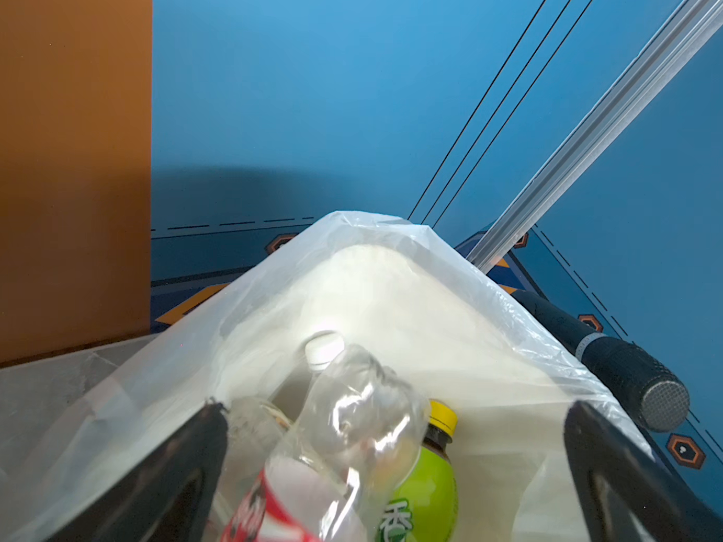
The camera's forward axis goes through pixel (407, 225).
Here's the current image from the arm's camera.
Q: vector from the fingertips to the green label, camera axes (x forward, y left, z up), in cm?
A: [13.9, -1.7, -12.9]
